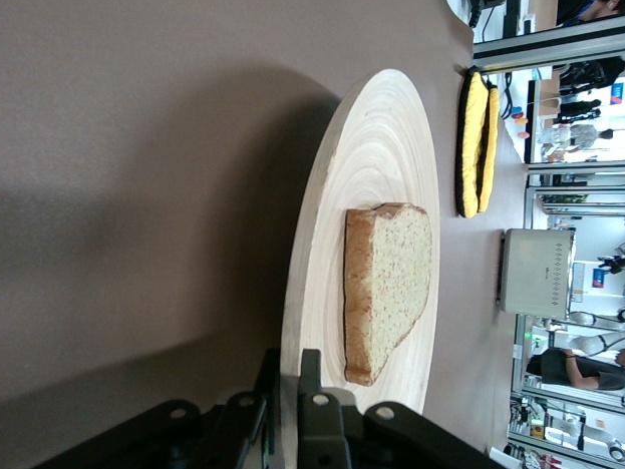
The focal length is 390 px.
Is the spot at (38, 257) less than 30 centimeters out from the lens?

Yes

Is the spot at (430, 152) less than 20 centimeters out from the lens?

No

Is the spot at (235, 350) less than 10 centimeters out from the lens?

No

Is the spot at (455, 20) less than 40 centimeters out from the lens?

No

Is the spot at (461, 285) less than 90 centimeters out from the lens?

Yes

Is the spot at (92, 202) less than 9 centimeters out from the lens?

No

